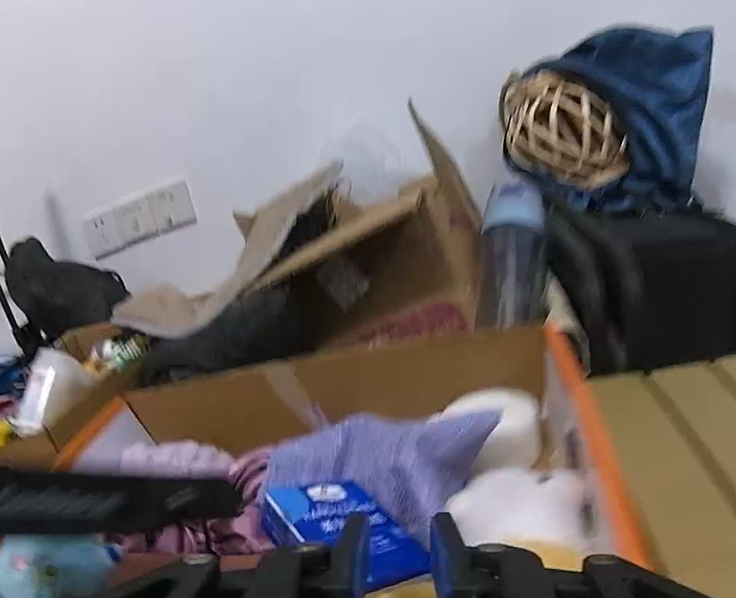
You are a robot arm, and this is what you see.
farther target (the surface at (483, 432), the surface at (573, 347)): surface at (573, 347)
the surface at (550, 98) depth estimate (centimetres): 68.2
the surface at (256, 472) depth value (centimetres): 25.9
